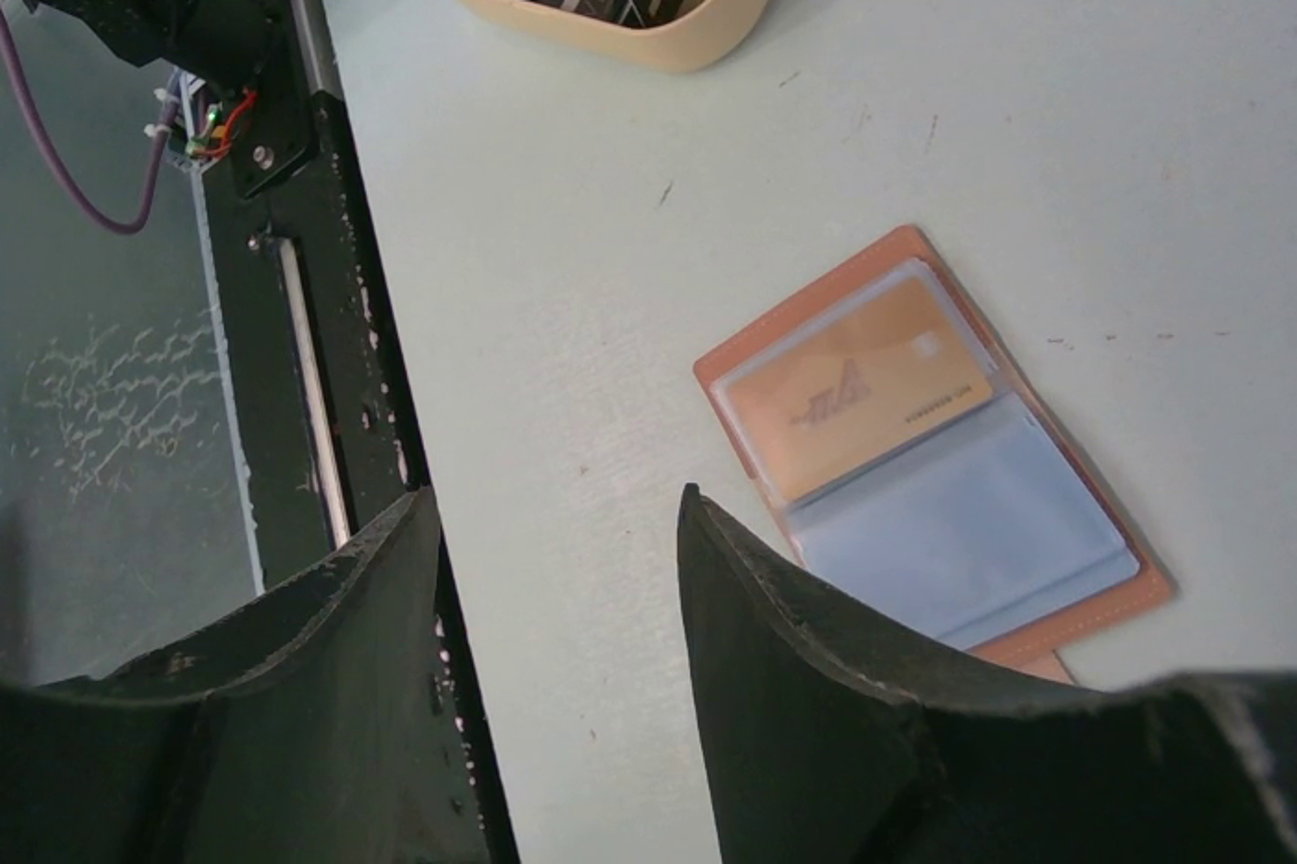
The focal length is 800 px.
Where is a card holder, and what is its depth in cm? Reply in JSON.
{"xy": [946, 511], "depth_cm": 28.5}
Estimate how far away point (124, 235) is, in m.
0.588
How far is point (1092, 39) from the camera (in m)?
0.289
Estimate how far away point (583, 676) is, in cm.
36.2
